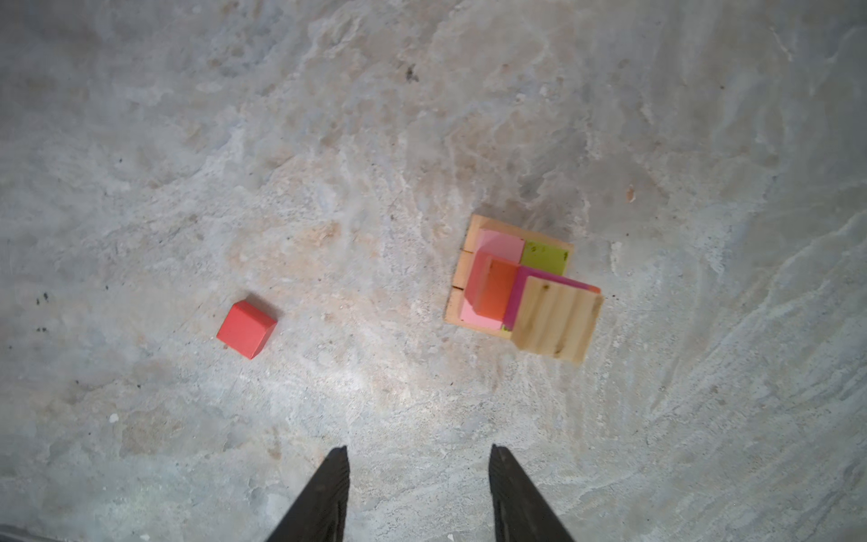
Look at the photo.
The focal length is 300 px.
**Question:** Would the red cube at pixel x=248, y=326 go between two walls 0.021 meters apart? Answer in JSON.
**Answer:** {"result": false}

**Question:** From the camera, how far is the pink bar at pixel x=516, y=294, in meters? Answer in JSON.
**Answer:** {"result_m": 0.151}

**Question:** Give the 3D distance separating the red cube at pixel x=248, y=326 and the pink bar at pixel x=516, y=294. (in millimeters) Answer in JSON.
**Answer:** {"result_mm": 191}

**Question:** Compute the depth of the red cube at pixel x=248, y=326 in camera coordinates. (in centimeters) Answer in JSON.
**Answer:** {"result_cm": 22.6}

